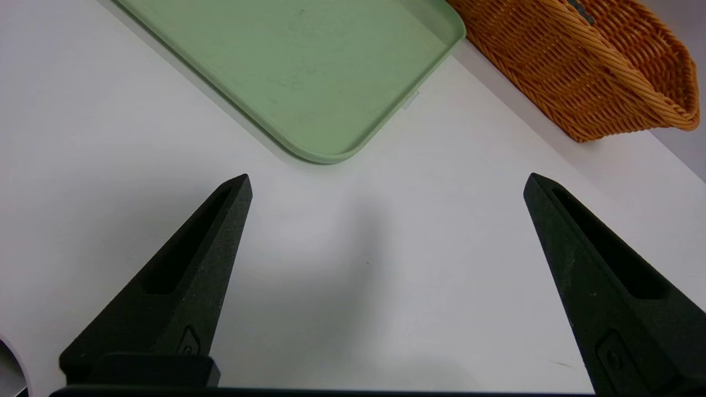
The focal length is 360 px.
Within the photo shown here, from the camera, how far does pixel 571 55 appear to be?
0.319 meters

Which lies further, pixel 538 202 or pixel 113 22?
pixel 113 22

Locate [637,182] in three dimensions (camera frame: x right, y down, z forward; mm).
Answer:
(322, -21, 405)

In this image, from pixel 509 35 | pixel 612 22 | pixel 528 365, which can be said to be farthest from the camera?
pixel 612 22

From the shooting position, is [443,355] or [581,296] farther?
[443,355]

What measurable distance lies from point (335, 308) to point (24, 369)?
0.410ft

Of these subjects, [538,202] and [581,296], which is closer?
[581,296]

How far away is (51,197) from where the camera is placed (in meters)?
0.156

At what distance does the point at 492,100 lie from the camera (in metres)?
0.346

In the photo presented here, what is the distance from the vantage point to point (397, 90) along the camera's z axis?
0.940 feet

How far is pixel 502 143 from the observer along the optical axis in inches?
12.70

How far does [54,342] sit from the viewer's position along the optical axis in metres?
0.136

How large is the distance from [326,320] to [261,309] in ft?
0.111

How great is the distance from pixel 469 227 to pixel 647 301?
188 millimetres

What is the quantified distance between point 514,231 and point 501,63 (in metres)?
0.194

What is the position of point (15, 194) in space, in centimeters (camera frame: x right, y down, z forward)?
(-14.4, -0.3, 15.1)

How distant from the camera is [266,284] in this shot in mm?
180

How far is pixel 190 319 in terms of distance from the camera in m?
0.075

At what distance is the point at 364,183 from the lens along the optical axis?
23.4 cm

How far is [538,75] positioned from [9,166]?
405mm

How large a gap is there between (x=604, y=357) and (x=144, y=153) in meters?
0.201

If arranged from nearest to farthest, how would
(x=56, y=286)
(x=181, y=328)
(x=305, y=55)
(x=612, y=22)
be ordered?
1. (x=181, y=328)
2. (x=56, y=286)
3. (x=305, y=55)
4. (x=612, y=22)

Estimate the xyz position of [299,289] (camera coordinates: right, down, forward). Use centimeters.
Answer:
(-2.9, 4.6, 18.6)
